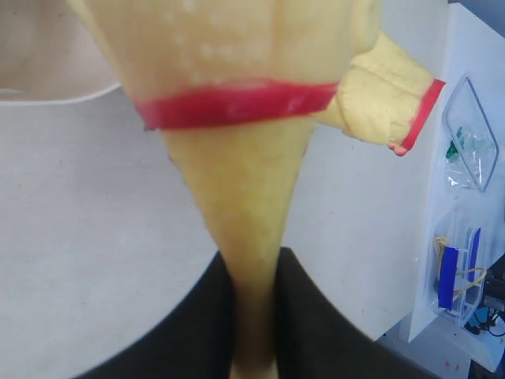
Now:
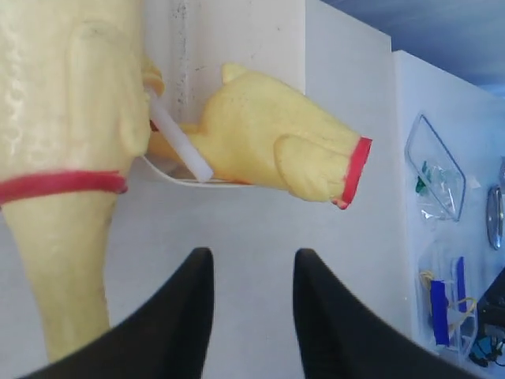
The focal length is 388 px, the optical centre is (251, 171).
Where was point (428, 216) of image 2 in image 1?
[453, 184]
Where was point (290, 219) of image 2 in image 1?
[319, 166]
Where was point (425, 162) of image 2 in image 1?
[461, 128]
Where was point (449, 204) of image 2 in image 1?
[477, 174]
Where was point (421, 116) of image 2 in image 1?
[466, 79]
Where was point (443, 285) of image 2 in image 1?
[456, 252]
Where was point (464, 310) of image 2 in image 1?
[471, 279]
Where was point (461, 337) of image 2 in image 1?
[464, 304]
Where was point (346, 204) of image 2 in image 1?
[405, 150]
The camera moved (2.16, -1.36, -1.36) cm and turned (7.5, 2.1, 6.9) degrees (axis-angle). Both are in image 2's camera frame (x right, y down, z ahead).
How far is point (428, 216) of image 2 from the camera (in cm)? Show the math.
Match in image 1: (453, 184)
Lens distortion: small
Without the rotation = (453, 184) rotated by (-7.5, -2.1, -6.9) degrees = (440, 211)
Disparity in x = 440 - 428 = 12 px
Pixels from centre = 440 - 251 = 189 px
Depth = (focal length · move right - pixels from centre · move ahead) / disparity = (388 · 2.16 - 189 · (-1.36)) / 12 = (838.08 - (-257.04)) / 12 = 1095.12 / 12 = 91.3 cm
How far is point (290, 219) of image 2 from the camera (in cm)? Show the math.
Match in image 1: (319, 166)
Lens distortion: small
Without the rotation = (319, 166) rotated by (-7.5, -2.1, -6.9) degrees = (307, 209)
Disparity in x = 307 - 290 = 17 px
Pixels from centre = 307 - 251 = 56 px
Depth = (focal length · move right - pixels from centre · move ahead) / disparity = (388 · 2.16 - 56 · (-1.36)) / 17 = (838.08 - (-76.16)) / 17 = 914.24 / 17 = 53.8 cm
